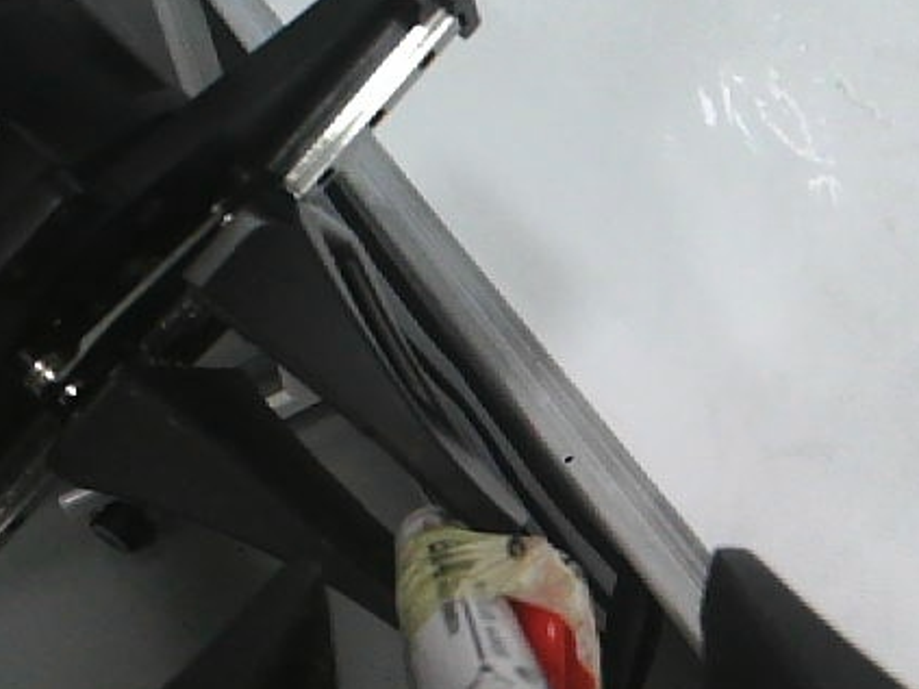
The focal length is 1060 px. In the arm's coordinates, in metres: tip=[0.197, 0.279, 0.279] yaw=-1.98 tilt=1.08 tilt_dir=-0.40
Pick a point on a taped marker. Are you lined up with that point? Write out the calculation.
Taped marker: at (483, 685)
Spot straight below the gripper: (527, 635)
Gap right in the picture: about -0.004 m
Gap up in the picture: about -0.011 m
Picture right, in the arm's axes = (cos(yaw), sin(yaw)) = (cos(-1.98), sin(-1.98)) = (-0.398, -0.917)
Picture up, in the arm's axes = (-sin(yaw), cos(yaw)) = (0.917, -0.398)
Move = gap right * picture right + gap up * picture up = -0.004 * (-0.398, -0.917) + (-0.011) * (0.917, -0.398) = (-0.008, 0.008) m
New position = tip + move = (0.197, 0.279) + (-0.008, 0.008) = (0.189, 0.287) m
Distance to move = sqrt((-0.008)^2 + 0.008^2) = 0.011 m
Lined up (within 0.02 m)? 0.011 < 0.02, so yes
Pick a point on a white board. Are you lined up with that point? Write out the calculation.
White board: at (861, 218)
Spot straight below the gripper: (527, 635)
Gap right in the picture: about 0.086 m
Gap up in the picture: about 0.144 m
Picture right, in the arm's axes = (cos(yaw), sin(yaw)) = (cos(-1.98), sin(-1.98)) = (-0.398, -0.917)
Picture up, in the arm's axes = (-sin(yaw), cos(yaw)) = (0.917, -0.398)
Move = gap right * picture right + gap up * picture up = 0.086 * (-0.398, -0.917) + 0.144 * (0.917, -0.398) = (0.098, -0.136) m
New position = tip + move = (0.197, 0.279) + (0.098, -0.136) = (0.295, 0.143) m
Distance to move = sqrt(0.098^2 + (-0.136)^2) = 0.168 m
Lined up (within 0.02 m)? 0.168 >= 0.02, so no
